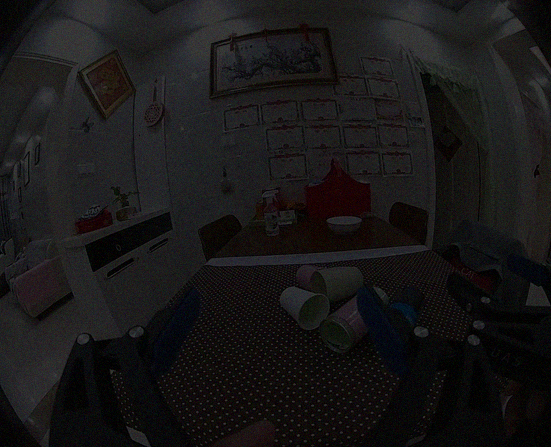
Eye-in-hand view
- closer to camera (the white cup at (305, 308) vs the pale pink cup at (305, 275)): white cup
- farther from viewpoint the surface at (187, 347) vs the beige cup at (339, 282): beige cup at (339, 282)
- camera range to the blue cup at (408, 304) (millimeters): 300
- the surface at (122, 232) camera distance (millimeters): 1036
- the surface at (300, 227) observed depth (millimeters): 1154
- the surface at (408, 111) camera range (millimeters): 1225
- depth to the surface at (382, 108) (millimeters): 1252
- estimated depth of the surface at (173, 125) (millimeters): 1435
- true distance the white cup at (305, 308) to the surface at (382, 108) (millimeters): 1556
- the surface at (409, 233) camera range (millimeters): 1036
